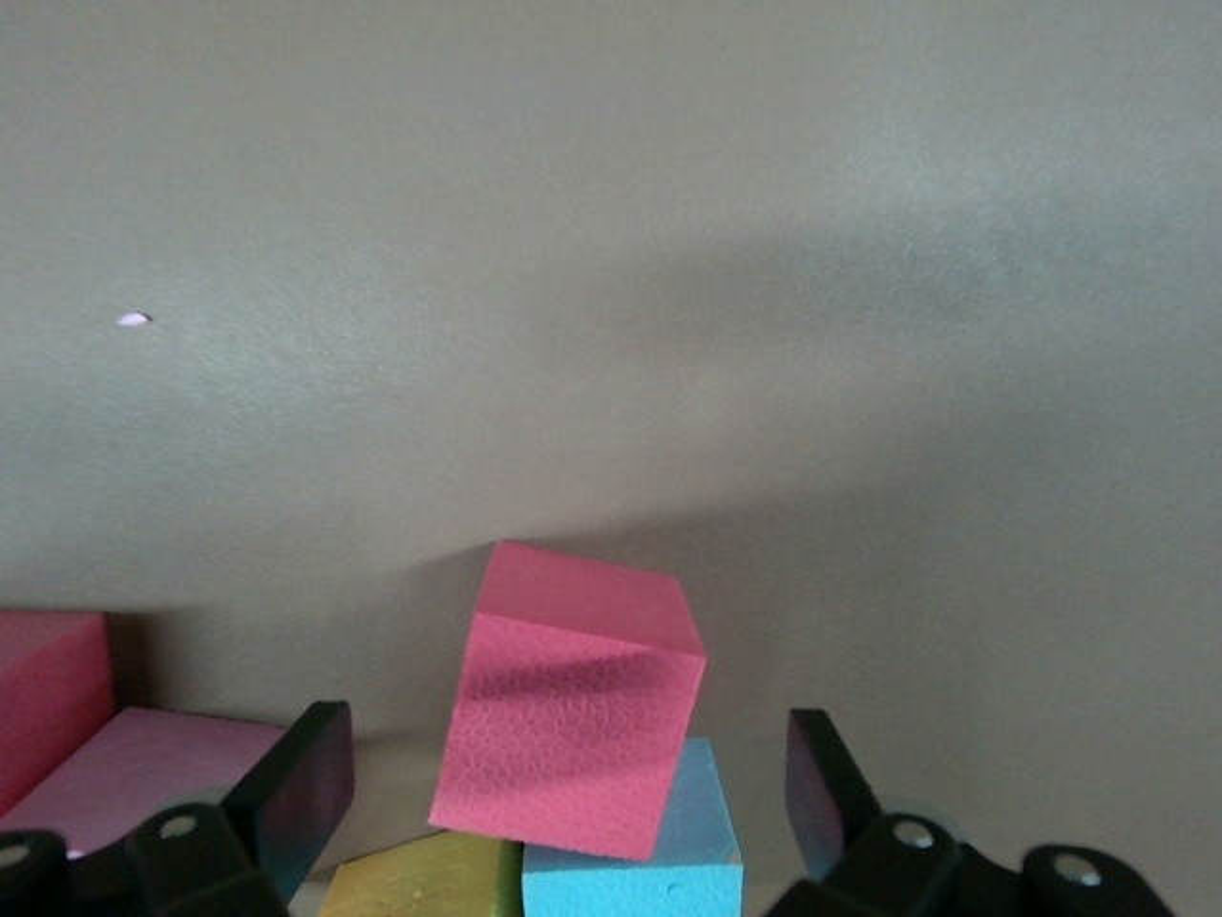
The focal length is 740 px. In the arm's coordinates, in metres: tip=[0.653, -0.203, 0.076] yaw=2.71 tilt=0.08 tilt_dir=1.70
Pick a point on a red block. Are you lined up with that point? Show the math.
Red block: at (573, 725)
Going straight down, the gripper lands at: (572, 700)
Error right in the image ≈ 0.000 m
Error up in the image ≈ -0.007 m
Image right, in the arm's axes = (cos(yaw), sin(yaw)) = (cos(2.71), sin(2.71)) = (-0.908, 0.418)
Image up, in the arm's axes = (-sin(yaw), cos(yaw)) = (-0.418, -0.908)
Move = error right * image right + error up * image up = 0.000 * (-0.908, 0.418) + (-0.007) * (-0.418, -0.908) = (0.003, 0.006) m
New position = tip + move = (0.653, -0.203) + (0.003, 0.006) = (0.656, -0.197) m
Distance to move = sqrt(0.003^2 + 0.006^2) = 0.007 m
Lined up (within 0.02 m)? 0.007 < 0.02, so yes
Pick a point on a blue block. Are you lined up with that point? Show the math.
Blue block: at (642, 891)
Going straight down, the gripper lands at: (572, 700)
Error right in the image ≈ 0.017 m
Error up in the image ≈ -0.056 m
Image right, in the arm's axes = (cos(yaw), sin(yaw)) = (cos(2.71), sin(2.71)) = (-0.908, 0.418)
Image up, in the arm's axes = (-sin(yaw), cos(yaw)) = (-0.418, -0.908)
Move = error right * image right + error up * image up = 0.017 * (-0.908, 0.418) + (-0.056) * (-0.418, -0.908) = (0.008, 0.058) m
New position = tip + move = (0.653, -0.203) + (0.008, 0.058) = (0.661, -0.145) m
Distance to move = sqrt(0.008^2 + 0.058^2) = 0.059 m
Lined up (within 0.02 m)? 0.059 >= 0.02, so no
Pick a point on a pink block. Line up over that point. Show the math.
Pink block: at (136, 765)
Going straight down, the gripper lands at: (572, 700)
Error right in the image ≈ -0.132 m
Error up in the image ≈ -0.033 m
Image right, in the arm's axes = (cos(yaw), sin(yaw)) = (cos(2.71), sin(2.71)) = (-0.908, 0.418)
Image up, in the arm's axes = (-sin(yaw), cos(yaw)) = (-0.418, -0.908)
Move = error right * image right + error up * image up = -0.132 * (-0.908, 0.418) + (-0.033) * (-0.418, -0.908) = (0.134, -0.025) m
New position = tip + move = (0.653, -0.203) + (0.134, -0.025) = (0.787, -0.228) m
Distance to move = sqrt(0.134^2 + (-0.025)^2) = 0.136 m
Already lined up (within 0.02 m)? 0.136 >= 0.02, so no
